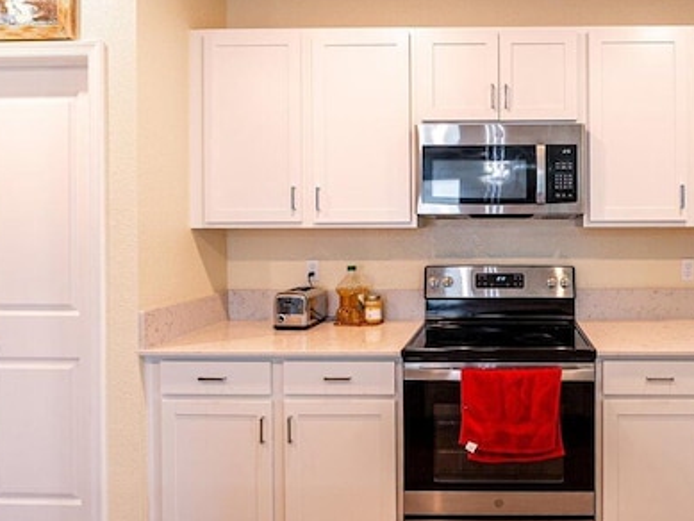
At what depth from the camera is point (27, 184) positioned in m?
2.75

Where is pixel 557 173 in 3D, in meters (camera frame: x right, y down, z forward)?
(0.91, -0.37, 2.61)

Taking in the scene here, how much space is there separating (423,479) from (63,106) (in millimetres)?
2080

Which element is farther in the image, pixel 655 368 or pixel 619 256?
pixel 619 256

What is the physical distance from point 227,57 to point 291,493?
189cm

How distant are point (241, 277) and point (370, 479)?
1.27 m

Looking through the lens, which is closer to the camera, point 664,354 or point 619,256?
point 664,354

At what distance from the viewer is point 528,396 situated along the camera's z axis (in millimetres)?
2301

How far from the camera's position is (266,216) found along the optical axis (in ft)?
9.61

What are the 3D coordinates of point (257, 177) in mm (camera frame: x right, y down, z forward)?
(-395, -382, 2920)

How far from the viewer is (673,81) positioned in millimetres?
2574

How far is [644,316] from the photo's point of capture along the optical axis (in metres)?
2.97

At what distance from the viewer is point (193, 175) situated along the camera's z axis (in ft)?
9.70

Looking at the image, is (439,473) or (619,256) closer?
(439,473)

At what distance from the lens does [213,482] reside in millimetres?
2647

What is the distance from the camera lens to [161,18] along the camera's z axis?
2.70 meters

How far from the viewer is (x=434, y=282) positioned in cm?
303

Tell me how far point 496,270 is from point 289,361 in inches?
42.8

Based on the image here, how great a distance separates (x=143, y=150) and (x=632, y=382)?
7.00 ft

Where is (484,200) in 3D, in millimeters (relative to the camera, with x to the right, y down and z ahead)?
(604, -262, 2689)

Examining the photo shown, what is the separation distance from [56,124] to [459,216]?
1.73 m
